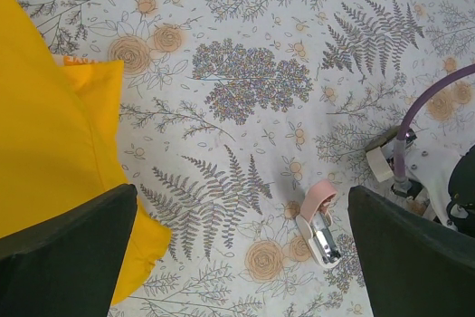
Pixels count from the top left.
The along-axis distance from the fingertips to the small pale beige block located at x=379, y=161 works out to 14.1 cm.
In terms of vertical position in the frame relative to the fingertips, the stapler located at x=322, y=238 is further down.
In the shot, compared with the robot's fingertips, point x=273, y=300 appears lower.
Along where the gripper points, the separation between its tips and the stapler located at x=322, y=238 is 6.9 cm.
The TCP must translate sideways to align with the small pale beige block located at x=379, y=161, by 14.0 cm to the right.
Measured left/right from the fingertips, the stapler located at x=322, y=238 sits 7.6 cm to the right.
